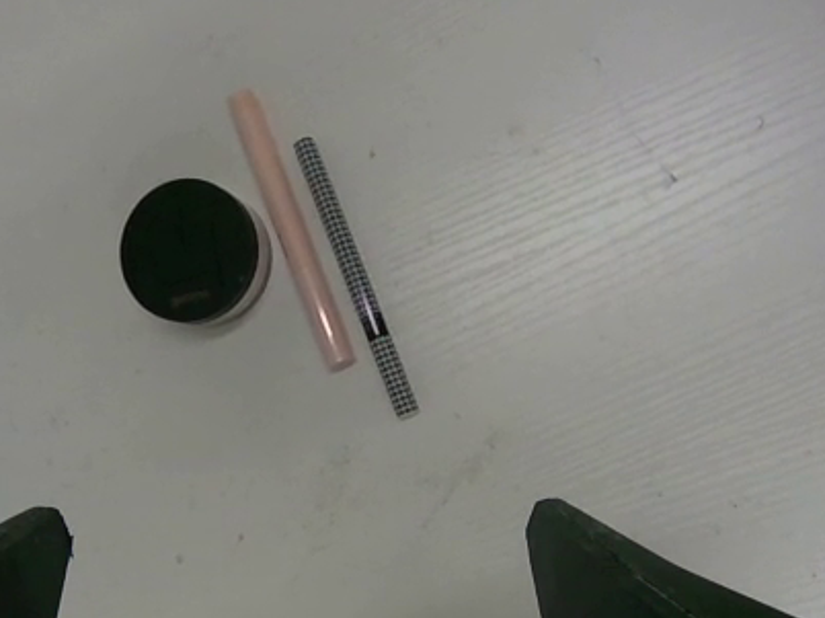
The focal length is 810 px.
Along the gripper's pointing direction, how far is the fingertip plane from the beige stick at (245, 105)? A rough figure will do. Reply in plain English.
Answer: Approx. 26 centimetres.
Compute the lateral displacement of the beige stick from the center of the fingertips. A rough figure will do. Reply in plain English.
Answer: 3 centimetres left to line up with the beige stick.
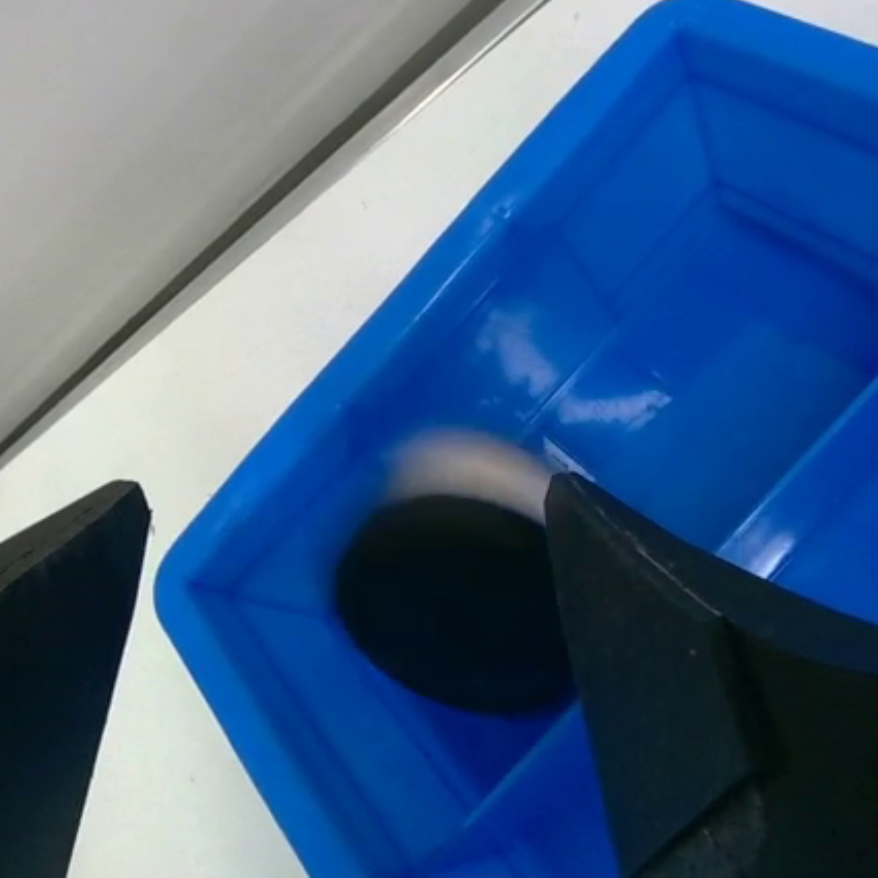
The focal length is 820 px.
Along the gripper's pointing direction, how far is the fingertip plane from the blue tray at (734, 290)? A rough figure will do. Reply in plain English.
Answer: Approx. 9 centimetres.
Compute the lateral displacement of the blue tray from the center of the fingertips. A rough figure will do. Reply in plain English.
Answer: 11 centimetres right to line up with the blue tray.
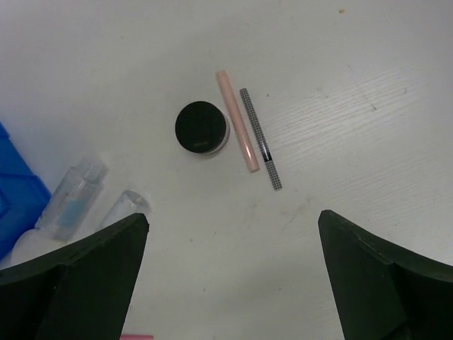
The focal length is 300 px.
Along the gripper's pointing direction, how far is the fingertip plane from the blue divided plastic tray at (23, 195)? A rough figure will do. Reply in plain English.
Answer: Approx. 15 centimetres.
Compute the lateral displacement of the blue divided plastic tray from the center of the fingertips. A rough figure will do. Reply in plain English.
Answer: 28 centimetres left to line up with the blue divided plastic tray.
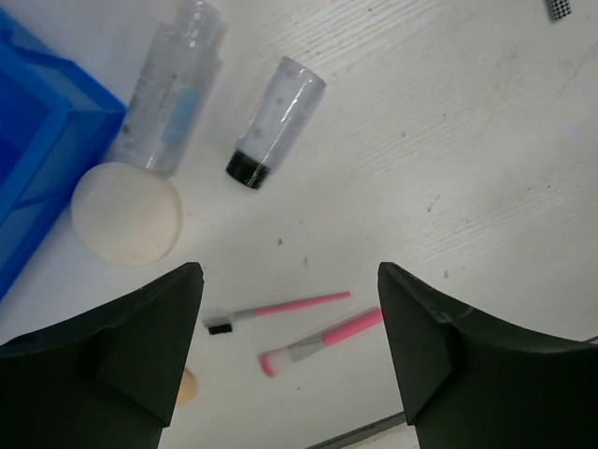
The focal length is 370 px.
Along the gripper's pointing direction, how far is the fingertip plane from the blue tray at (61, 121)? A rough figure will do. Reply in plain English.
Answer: Approx. 9 centimetres.
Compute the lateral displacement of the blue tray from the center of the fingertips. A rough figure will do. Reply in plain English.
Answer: 13 centimetres left to line up with the blue tray.
